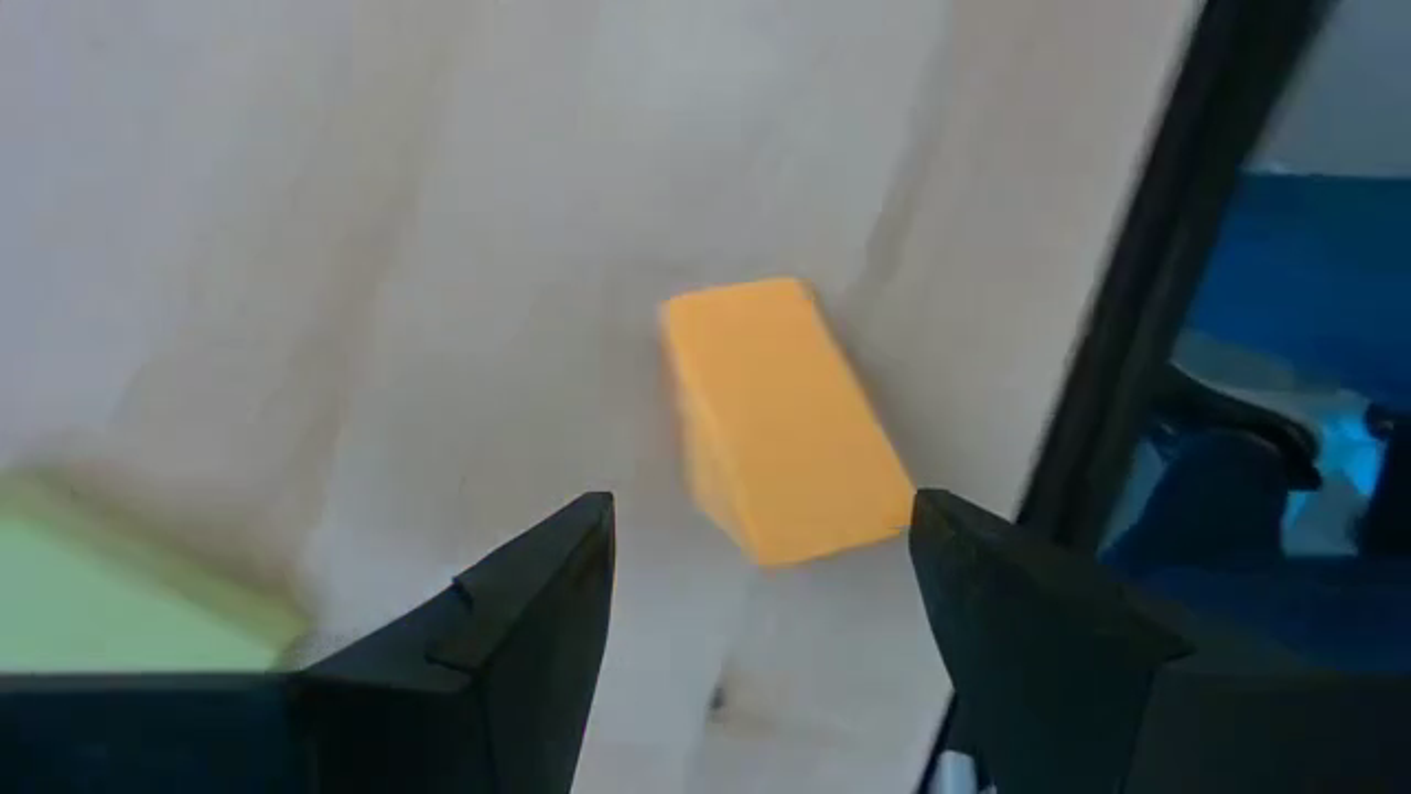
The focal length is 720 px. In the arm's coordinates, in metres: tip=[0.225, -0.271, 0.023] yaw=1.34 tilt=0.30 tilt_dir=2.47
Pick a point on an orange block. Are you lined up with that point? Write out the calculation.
Orange block: at (783, 420)
Going straight down, the gripper lands at: (770, 521)
Offset right in the picture ≈ 0.005 m
Offset up in the picture ≈ 0.014 m
Picture right, in the arm's axes = (cos(yaw), sin(yaw)) = (cos(1.34), sin(1.34)) = (0.229, 0.973)
Picture up, in the arm's axes = (-sin(yaw), cos(yaw)) = (-0.973, 0.229)
Move = offset right * picture right + offset up * picture up = 0.005 * (0.229, 0.973) + 0.014 * (-0.973, 0.229) = (-0.012, 0.008) m
New position = tip + move = (0.225, -0.271) + (-0.012, 0.008) = (0.213, -0.263) m
Length of the move = sqrt((-0.012)^2 + 0.008^2) = 0.014 m
Lined up (within 0.02 m)? 0.014 < 0.02, so yes
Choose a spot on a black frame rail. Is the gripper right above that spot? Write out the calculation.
Black frame rail: at (1149, 331)
Going straight down, the gripper lands at: (770, 521)
Offset right in the picture ≈ 0.091 m
Offset up in the picture ≈ 0.031 m
Picture right, in the arm's axes = (cos(yaw), sin(yaw)) = (cos(1.34), sin(1.34)) = (0.229, 0.973)
Picture up, in the arm's axes = (-sin(yaw), cos(yaw)) = (-0.973, 0.229)
Move = offset right * picture right + offset up * picture up = 0.091 * (0.229, 0.973) + 0.031 * (-0.973, 0.229) = (-0.009, 0.096) m
New position = tip + move = (0.225, -0.271) + (-0.009, 0.096) = (0.216, -0.175) m
Length of the move = sqrt((-0.009)^2 + 0.096^2) = 0.096 m
Lined up (within 0.02 m)? 0.096 >= 0.02, so no
